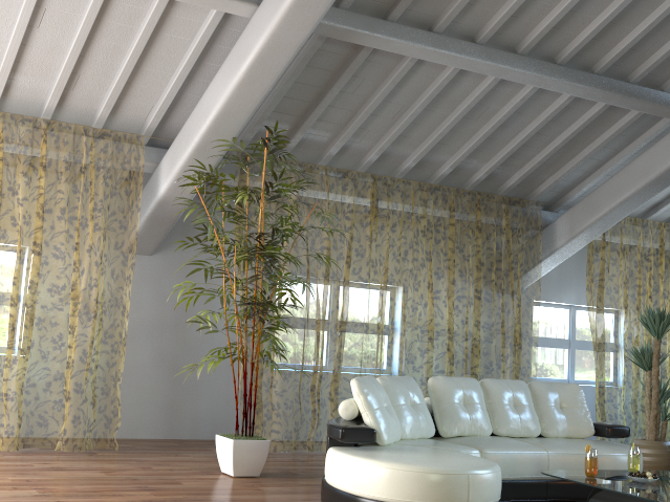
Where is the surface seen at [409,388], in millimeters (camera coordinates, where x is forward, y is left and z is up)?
(6483, -507, -940)

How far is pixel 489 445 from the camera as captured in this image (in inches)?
249

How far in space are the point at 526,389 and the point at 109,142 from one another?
8086 millimetres

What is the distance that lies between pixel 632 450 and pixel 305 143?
12.6 feet

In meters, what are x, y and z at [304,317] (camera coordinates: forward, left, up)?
(12.38, 0.41, -0.87)

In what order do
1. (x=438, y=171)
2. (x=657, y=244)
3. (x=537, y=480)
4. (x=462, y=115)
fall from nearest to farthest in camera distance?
(x=537, y=480) → (x=462, y=115) → (x=438, y=171) → (x=657, y=244)

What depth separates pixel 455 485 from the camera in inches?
199

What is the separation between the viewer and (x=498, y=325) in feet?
47.6

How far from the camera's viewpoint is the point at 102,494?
18.1 feet

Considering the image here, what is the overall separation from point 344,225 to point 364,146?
421cm

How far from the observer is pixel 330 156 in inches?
334

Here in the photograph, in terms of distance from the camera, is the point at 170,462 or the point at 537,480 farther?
the point at 170,462

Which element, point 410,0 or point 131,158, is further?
point 131,158

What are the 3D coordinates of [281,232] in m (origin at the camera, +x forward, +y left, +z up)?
(6.67, 0.39, 0.14)

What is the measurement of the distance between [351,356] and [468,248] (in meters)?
2.61

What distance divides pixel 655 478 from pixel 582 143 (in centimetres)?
432

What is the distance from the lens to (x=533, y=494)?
6404 millimetres

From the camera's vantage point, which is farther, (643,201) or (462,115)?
(643,201)

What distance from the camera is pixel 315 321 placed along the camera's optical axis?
43.5 ft

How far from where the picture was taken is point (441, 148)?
8.81 meters

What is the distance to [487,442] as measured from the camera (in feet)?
21.0

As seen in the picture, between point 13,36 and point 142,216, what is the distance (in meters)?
2.05

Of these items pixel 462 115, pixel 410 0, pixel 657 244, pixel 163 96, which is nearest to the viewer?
pixel 410 0
